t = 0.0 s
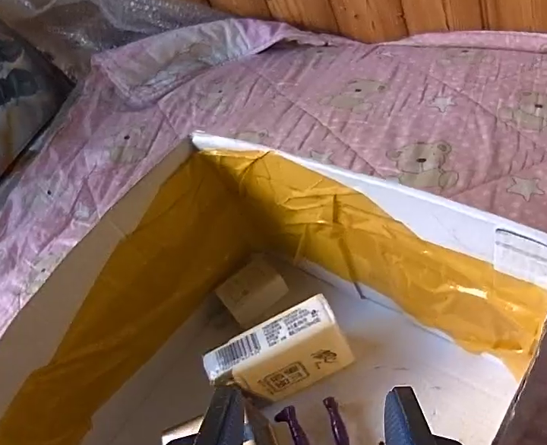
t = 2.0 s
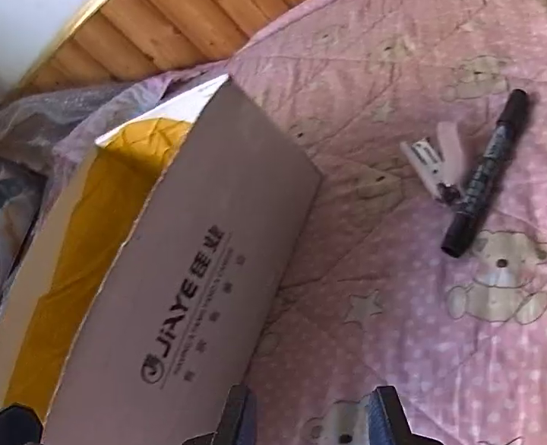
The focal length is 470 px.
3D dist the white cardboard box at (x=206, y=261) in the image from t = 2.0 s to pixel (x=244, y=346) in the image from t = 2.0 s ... 6.7cm
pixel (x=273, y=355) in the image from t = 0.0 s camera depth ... 23.6cm
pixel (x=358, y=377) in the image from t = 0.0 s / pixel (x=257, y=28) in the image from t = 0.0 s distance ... 47.3cm
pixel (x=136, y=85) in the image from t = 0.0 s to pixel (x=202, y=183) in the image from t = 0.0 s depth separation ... 30.4cm
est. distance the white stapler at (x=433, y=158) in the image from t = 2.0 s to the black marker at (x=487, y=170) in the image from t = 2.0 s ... 3.9cm
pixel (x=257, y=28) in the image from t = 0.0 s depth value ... 57.8cm
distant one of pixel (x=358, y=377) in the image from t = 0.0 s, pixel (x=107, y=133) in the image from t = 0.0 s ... pixel (x=107, y=133) in the image from t = 0.0 s
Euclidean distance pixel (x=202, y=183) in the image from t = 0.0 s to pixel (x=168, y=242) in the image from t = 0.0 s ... 4.3cm
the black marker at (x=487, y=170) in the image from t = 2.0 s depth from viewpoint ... 26.6cm
